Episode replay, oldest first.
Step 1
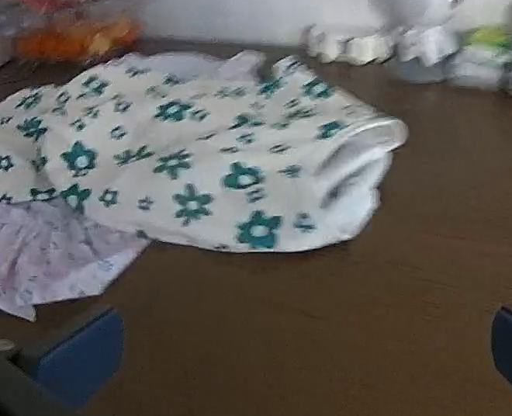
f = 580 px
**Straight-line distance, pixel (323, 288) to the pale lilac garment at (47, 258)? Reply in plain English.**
Somewhere around 19.5 cm.

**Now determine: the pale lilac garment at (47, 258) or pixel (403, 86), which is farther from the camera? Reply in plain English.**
Pixel (403, 86), I'd say.

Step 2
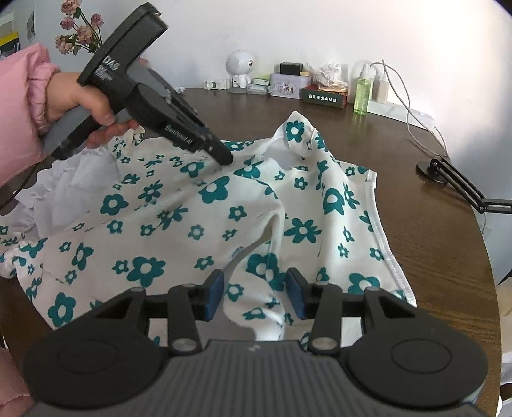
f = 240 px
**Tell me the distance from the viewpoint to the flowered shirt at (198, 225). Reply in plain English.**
Its depth is about 19.6 cm.

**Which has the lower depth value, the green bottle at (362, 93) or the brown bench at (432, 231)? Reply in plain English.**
The brown bench, I think.

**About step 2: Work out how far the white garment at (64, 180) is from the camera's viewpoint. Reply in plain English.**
Around 27.3 cm.

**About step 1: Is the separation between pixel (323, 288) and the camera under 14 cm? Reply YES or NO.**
NO

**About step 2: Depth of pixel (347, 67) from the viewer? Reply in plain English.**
I'd estimate 52.1 cm.

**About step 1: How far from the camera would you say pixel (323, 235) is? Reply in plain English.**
It's 38.5 cm away.

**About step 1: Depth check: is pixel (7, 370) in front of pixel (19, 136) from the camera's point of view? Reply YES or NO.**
YES

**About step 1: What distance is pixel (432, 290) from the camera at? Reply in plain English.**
About 34.4 cm from the camera.

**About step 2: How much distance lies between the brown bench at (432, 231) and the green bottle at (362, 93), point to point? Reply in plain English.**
Roughly 40.7 cm in a straight line.

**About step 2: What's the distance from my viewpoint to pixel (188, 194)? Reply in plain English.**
Depth: 22.6 cm.

